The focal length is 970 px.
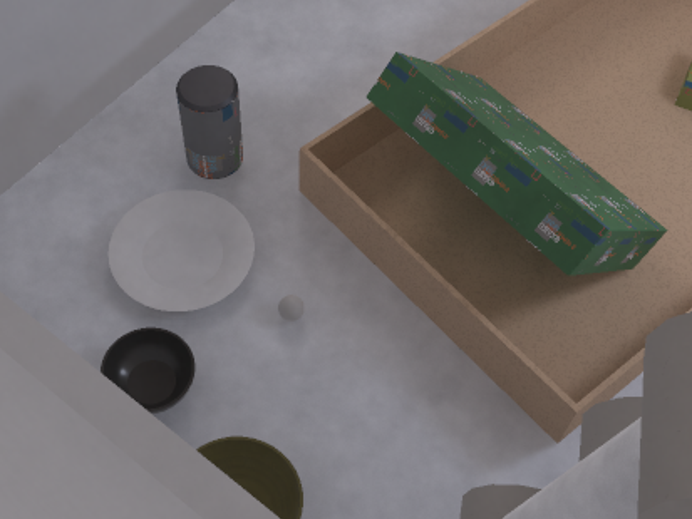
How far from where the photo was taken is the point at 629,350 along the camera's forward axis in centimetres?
102.2

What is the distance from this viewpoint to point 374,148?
3.789ft

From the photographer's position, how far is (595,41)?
4.139 feet

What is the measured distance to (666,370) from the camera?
0.498 meters

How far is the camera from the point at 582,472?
588 mm

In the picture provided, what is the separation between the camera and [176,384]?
38.37 inches

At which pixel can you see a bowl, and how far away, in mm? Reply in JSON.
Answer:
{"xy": [151, 367], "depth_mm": 985}

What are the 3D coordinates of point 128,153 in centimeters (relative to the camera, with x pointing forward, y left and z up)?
(114.0, 25.6, 12.5)

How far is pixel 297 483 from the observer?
0.887 meters

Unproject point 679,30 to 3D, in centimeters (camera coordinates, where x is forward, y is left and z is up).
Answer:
(127.6, -41.4, 28.3)

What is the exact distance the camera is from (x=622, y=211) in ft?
3.267
